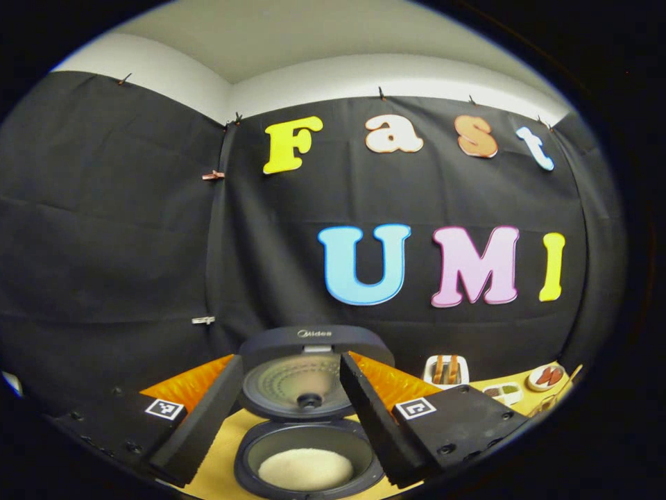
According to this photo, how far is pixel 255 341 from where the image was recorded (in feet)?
0.736

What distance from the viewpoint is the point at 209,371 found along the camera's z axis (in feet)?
0.326

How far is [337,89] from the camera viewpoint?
2.944 ft

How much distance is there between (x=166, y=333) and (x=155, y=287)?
7.94 inches

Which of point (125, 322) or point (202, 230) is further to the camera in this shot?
point (202, 230)

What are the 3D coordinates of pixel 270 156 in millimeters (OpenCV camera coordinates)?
(-270, -492, 909)

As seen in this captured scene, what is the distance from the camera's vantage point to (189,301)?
2.302 feet

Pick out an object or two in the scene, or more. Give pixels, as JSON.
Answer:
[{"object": "rice cooker", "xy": [306, 451]}]

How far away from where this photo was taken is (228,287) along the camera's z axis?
83.0 cm

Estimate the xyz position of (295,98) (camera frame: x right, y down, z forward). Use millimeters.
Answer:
(-152, -967, 957)

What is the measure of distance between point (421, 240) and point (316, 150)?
591 millimetres

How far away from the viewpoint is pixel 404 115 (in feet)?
2.550

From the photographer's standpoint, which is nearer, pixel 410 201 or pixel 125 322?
pixel 125 322

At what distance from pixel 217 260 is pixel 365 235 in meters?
0.611

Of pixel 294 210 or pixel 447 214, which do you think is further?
pixel 294 210

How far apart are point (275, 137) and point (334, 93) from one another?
1.446ft

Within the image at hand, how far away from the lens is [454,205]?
692mm

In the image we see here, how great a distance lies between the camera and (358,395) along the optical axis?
9.8 centimetres
